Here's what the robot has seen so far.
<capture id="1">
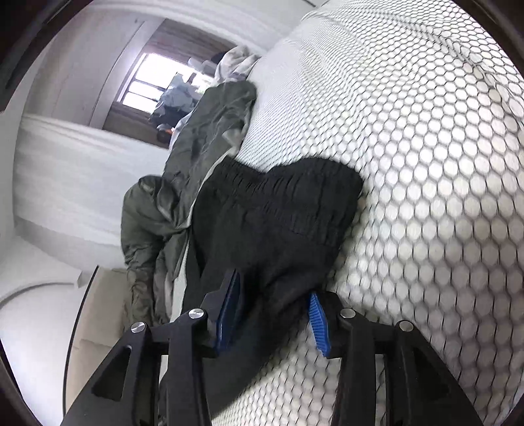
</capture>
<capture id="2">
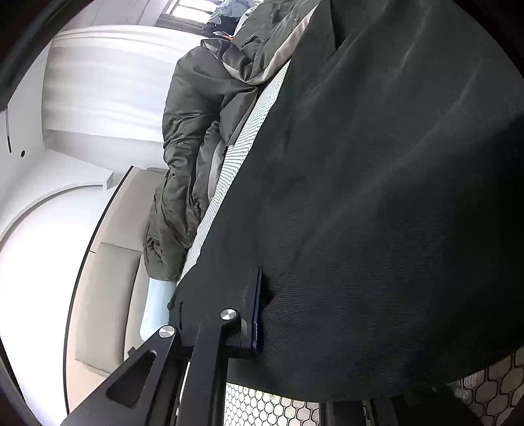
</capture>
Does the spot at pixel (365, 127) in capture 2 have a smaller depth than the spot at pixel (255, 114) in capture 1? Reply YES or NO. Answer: YES.
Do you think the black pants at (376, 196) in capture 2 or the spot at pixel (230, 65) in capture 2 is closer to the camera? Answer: black pants at (376, 196) in capture 2
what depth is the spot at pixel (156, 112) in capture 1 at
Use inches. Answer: 117.4
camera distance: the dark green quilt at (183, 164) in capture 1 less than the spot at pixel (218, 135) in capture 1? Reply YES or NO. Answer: NO.
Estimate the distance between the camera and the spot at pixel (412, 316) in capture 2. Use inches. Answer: 2.3
